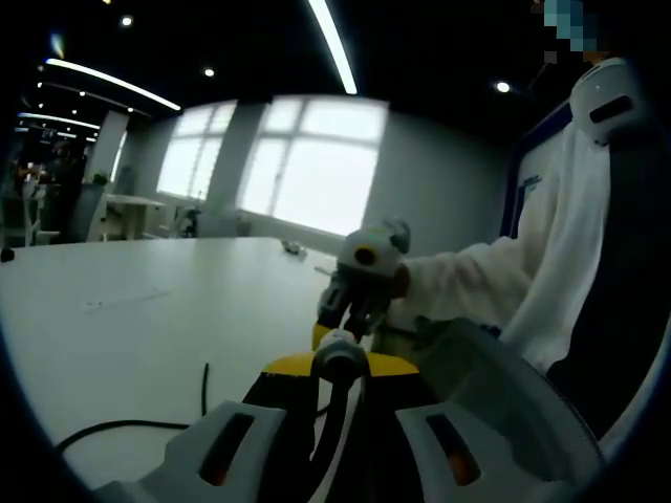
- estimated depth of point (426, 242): 2.33 m
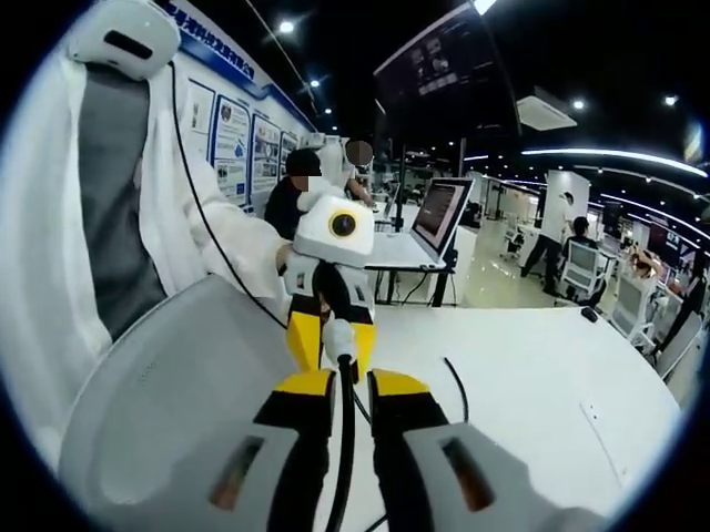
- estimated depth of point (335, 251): 0.22 m
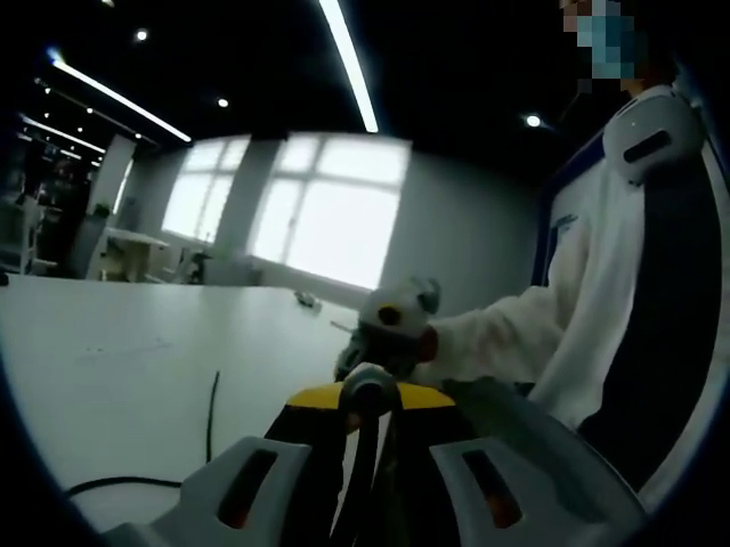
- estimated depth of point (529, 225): 2.26 m
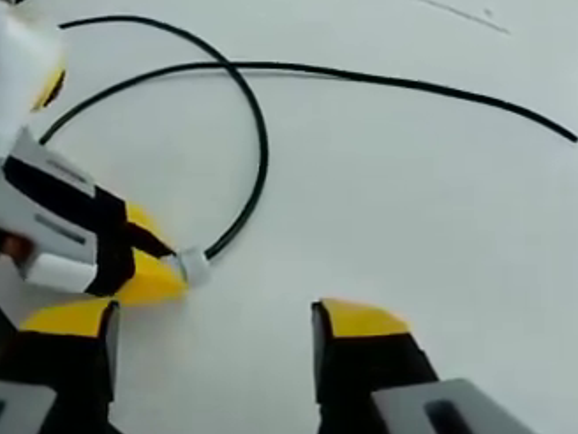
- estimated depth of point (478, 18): 0.42 m
